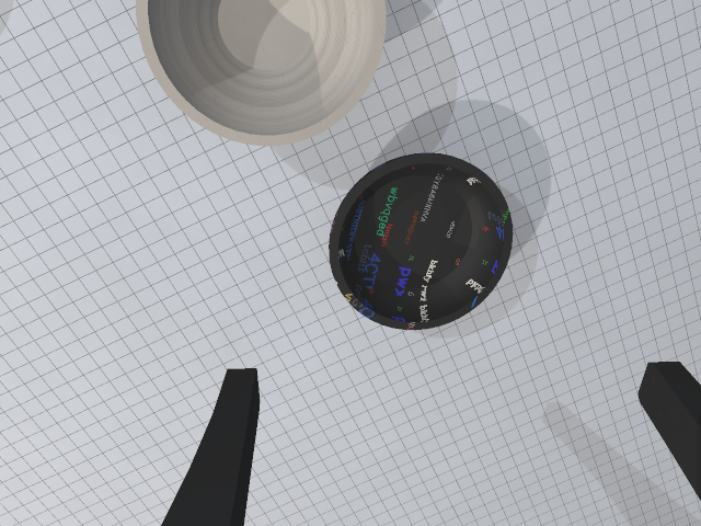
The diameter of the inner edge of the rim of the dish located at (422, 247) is 0.078 m.
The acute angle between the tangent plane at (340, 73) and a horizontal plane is 58 degrees.
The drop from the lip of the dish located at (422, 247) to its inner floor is 0.017 m.
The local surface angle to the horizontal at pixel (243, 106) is 56 degrees.
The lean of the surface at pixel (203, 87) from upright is 32 degrees.
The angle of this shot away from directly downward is 23 degrees.
